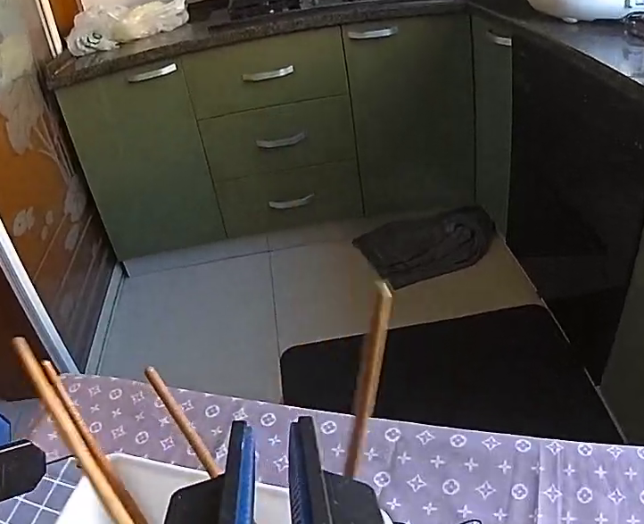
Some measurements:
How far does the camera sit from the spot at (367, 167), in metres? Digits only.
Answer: 1.777
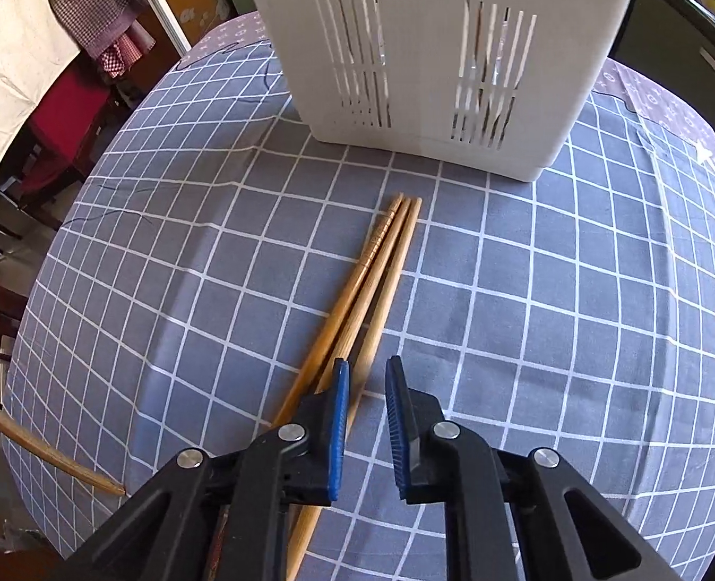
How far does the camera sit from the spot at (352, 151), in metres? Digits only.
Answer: 0.170
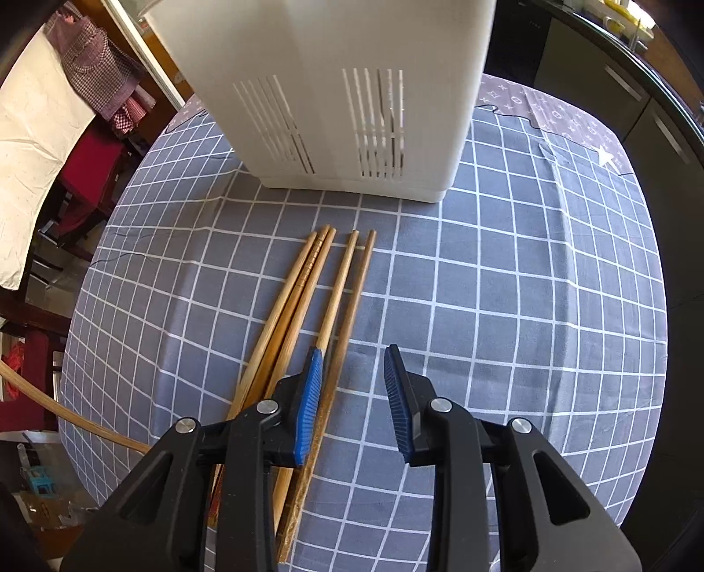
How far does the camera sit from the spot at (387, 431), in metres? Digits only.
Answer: 0.128
